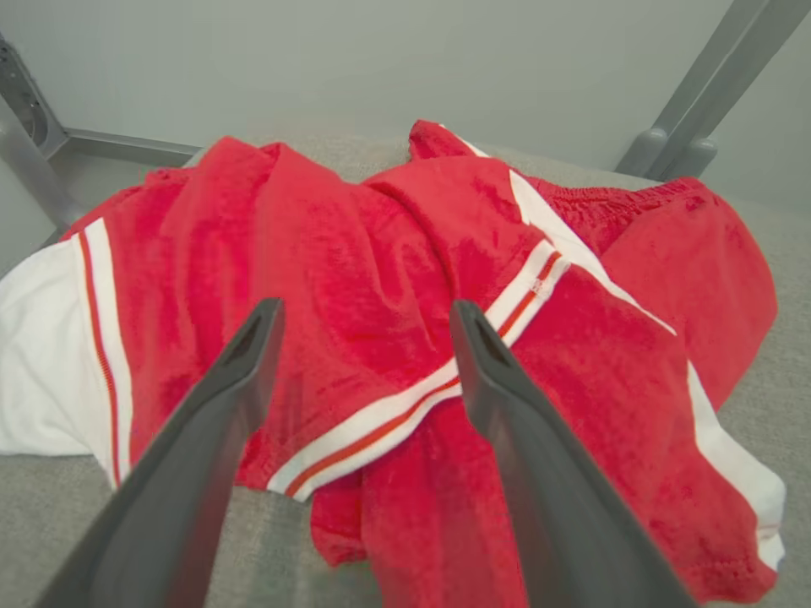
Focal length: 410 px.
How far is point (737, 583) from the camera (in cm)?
13.0
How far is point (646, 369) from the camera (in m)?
0.15
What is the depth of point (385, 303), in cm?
15.7
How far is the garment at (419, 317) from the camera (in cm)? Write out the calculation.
True size ≈ 18.4 cm
Endpoints: (339, 559), (474, 156)
Size in pixels = √((474 - 339)² + (559 - 156)²) = 425 px
Distance from the camera = focal length × true size / size in pixels = 410 × 18.4 / 425 = 17.8 cm
